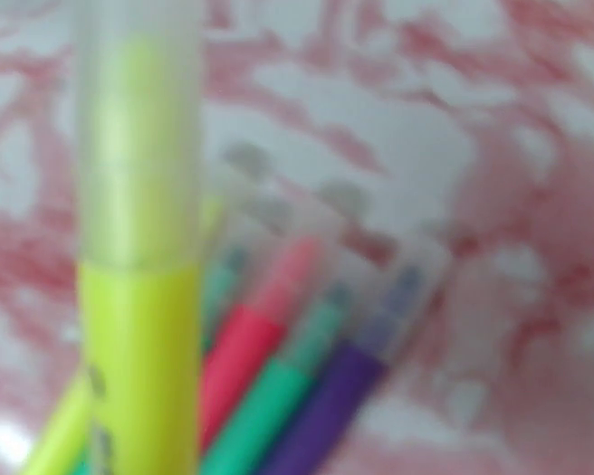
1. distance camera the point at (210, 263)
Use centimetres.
17.2 cm from the camera.
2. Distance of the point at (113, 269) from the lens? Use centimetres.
6.5 cm or so.
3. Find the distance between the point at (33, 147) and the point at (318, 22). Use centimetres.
The distance is about 10.7 cm.
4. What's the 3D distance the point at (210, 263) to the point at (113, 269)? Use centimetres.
Roughly 10.8 cm.
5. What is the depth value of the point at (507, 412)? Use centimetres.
It's 16.4 cm away.
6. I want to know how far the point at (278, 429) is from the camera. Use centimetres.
16.1 cm or so.
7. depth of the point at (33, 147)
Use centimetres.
It's roughly 19.7 cm from the lens.
